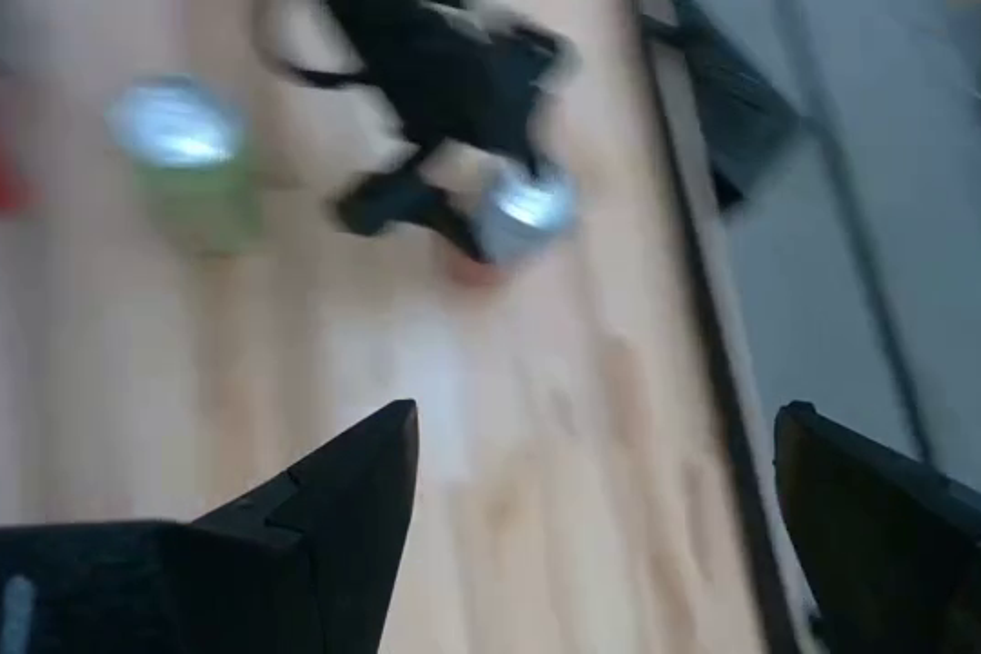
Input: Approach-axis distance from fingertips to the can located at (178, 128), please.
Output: 223 mm
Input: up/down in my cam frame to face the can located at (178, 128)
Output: up
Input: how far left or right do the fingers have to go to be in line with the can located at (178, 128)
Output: left by 202 mm
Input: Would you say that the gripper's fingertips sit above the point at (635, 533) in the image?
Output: yes
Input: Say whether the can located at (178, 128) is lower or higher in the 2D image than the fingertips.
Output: higher
